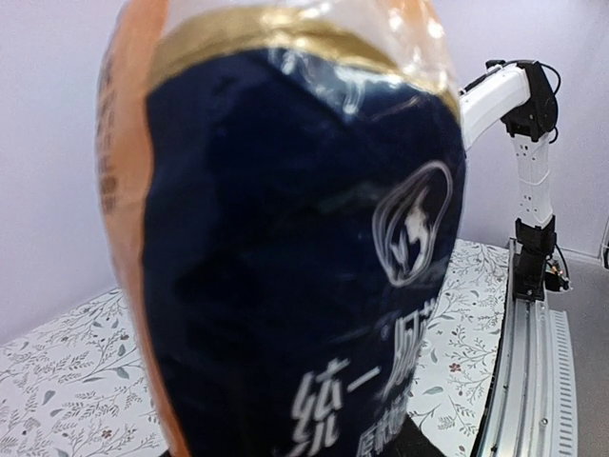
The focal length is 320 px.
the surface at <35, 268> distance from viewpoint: 0.480 meters
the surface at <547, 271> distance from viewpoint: 0.591 meters
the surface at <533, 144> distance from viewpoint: 0.418 meters
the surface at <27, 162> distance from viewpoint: 0.440 meters
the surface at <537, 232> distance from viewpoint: 0.512 meters
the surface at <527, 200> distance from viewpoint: 0.493 meters
